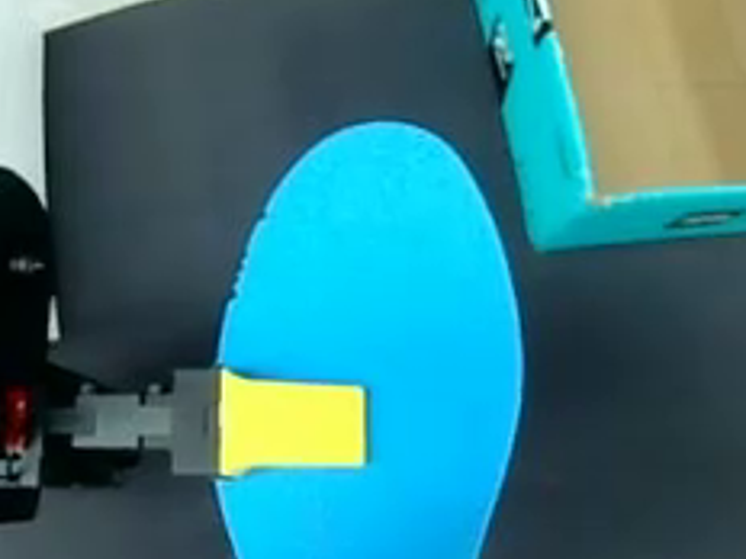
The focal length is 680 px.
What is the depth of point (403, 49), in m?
0.55
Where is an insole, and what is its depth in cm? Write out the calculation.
Pixel: (374, 284)
Opposite edges: (220, 502), (493, 502)
Size in the image = 493 - 220 = 273 px
Real size ~ 7.8 cm
Distance = focal length * real size / size in the image = 680 * 7.8 / 273 = 19.4 cm
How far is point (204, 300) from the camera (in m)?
0.54
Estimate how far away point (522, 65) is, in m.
0.46
